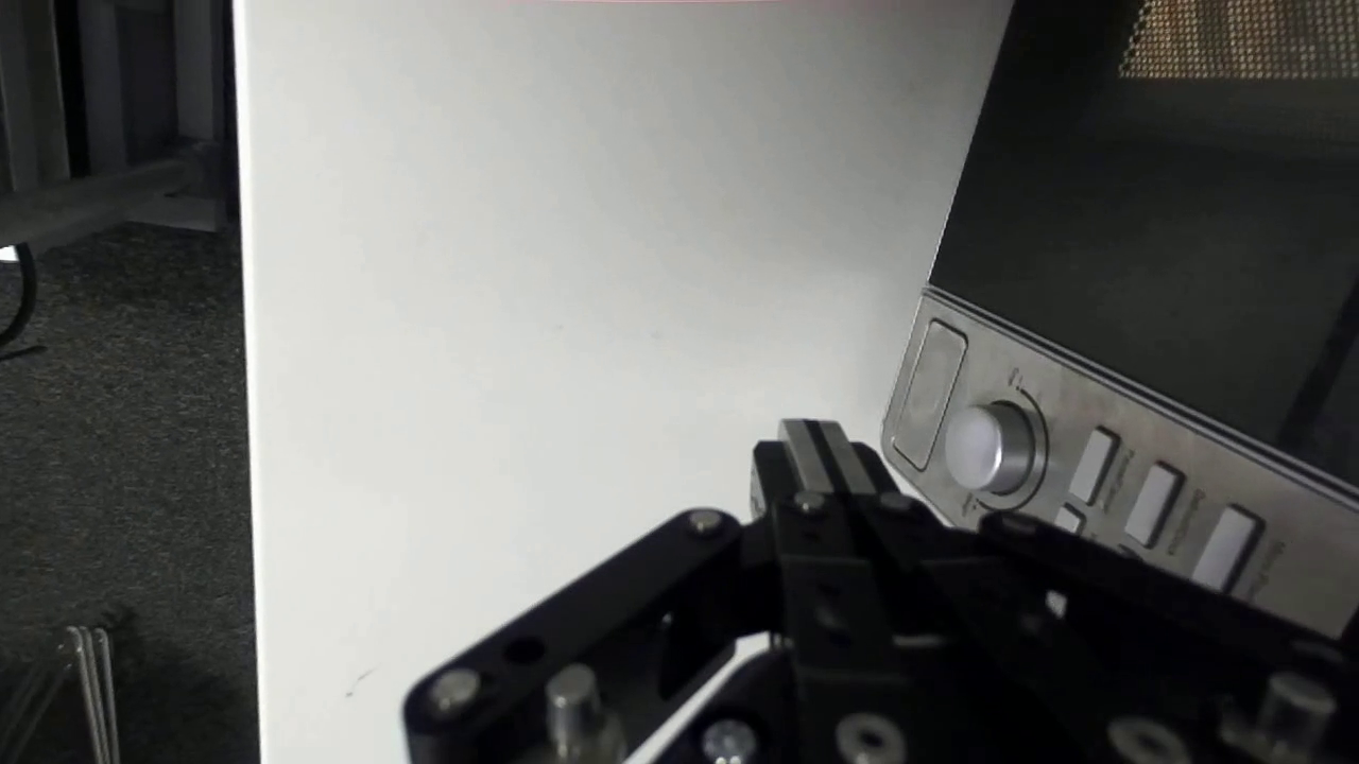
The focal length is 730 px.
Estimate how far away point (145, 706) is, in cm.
139.2
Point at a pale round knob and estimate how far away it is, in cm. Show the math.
Pixel: (988, 449)
Edge pixels: (944, 449), (1036, 449)
Apparent size = 1036 − 944 = 92 px
Actual size ≈ 3.3 cm
Distance = focal length × actual size / apparent size = 730 × 3.3 / 92 = 26.2 cm
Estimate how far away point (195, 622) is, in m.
1.345
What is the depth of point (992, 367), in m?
0.268
